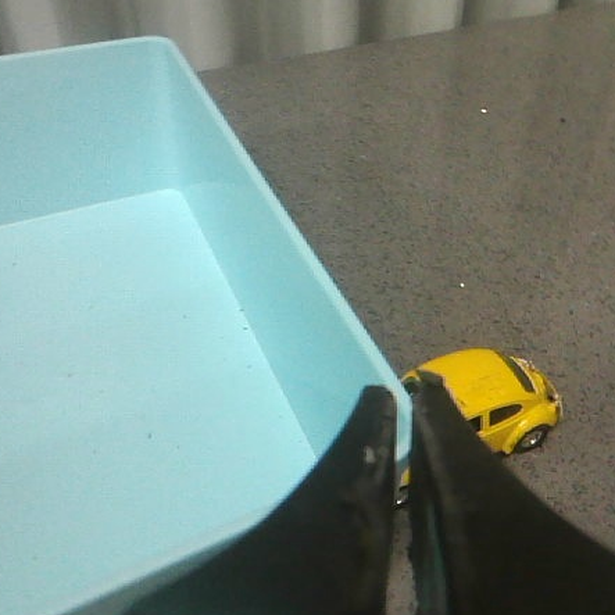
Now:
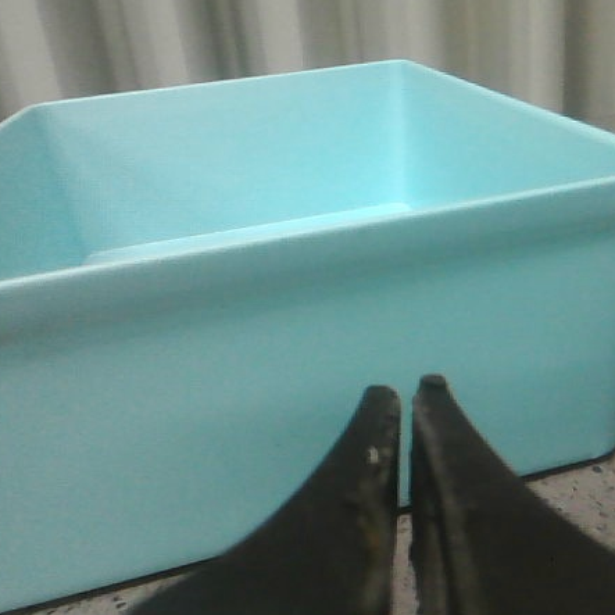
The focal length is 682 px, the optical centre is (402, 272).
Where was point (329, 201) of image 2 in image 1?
[86, 185]
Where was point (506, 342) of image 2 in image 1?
hidden
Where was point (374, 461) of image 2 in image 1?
on the gripper
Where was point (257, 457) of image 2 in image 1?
out of view
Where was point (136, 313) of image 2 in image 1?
out of view
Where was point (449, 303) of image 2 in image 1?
hidden
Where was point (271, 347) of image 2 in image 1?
out of view
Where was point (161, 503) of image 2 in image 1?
out of view
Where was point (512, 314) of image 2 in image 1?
hidden
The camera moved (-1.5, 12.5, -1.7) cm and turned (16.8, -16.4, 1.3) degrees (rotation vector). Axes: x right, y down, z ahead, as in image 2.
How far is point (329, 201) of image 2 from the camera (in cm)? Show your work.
In image 1: (86, 185)
Lens distortion: small
Without the rotation = (86, 185) rotated by (-16.8, 16.4, -1.3) degrees = (301, 391)
Shift in y = 391 − 201 = 190 px
Pixels from centre = 391 − 272 = 119 px
Depth = (focal length × move down − pixels from centre × move ahead) ÷ shift = (682 × 12.5 − 119 × (-1.7)) ÷ 190 = (8525 − (-202.3)) ÷ 190 = 8727.3 ÷ 190 = 45.9 cm
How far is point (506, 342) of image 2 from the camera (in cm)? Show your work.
In image 1: hidden, so can't triangulate
Depth ≈ 19.5 cm
